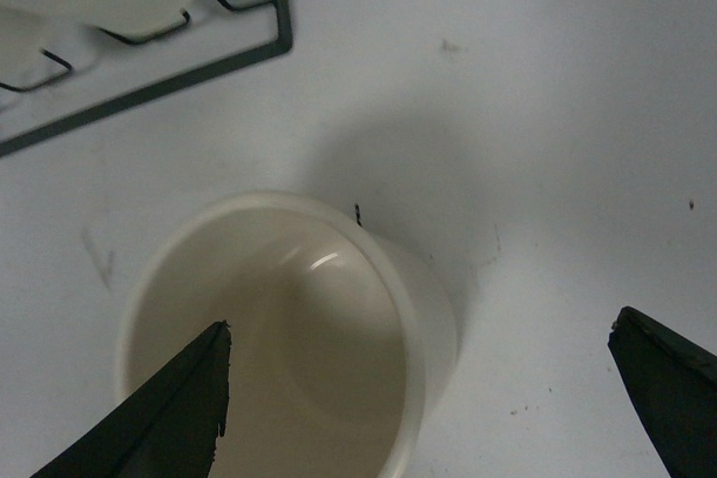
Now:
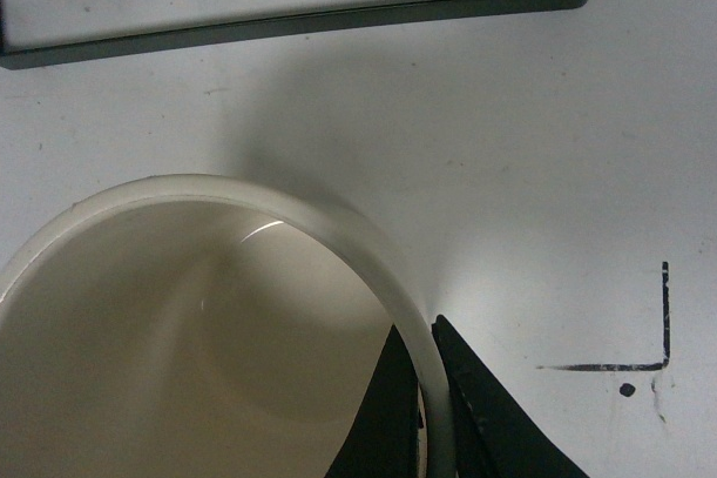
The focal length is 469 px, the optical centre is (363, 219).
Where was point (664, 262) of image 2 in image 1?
[357, 206]
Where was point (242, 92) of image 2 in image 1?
[109, 148]
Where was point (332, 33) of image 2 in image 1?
[157, 102]
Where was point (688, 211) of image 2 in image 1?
[368, 168]
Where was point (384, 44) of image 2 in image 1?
[184, 102]
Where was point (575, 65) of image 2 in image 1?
[290, 89]
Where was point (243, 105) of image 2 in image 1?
[110, 156]
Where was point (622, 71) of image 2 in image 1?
[317, 86]
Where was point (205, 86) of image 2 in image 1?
[91, 149]
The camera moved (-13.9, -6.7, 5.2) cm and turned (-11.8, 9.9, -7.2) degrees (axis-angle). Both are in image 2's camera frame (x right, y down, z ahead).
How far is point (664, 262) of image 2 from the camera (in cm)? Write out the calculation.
In image 1: (357, 206)
Lens distortion: small
Corrected for the turn = (357, 206) rotated by (11.8, -9.9, 7.2) degrees = (282, 100)
Parallax in x = 282 - 664 = -382 px
Pixels from centre = 282 - 363 = -81 px
Depth = (focal length * move right - pixels from centre * move ahead) / parallax = (469 * (-13.9) - (-81) * 5.2) / (-382) = (-6519.1 - (-421.2)) / (-382) = -6097.9 / (-382) = 16.0 cm
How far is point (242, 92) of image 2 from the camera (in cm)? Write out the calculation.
In image 1: (109, 148)
Lens distortion: small
Corrected for the turn = (109, 148) rotated by (11.8, -9.9, 7.2) degrees = (-10, -16)
Parallax in x = -10 - 242 = -252 px
Pixels from centre = -10 - 363 = -373 px
Depth = (focal length * move right - pixels from centre * move ahead) / parallax = (469 * (-13.9) - (-373) * 5.2) / (-252) = (-6519.1 - (-1939.6)) / (-252) = -4579.5 / (-252) = 18.2 cm
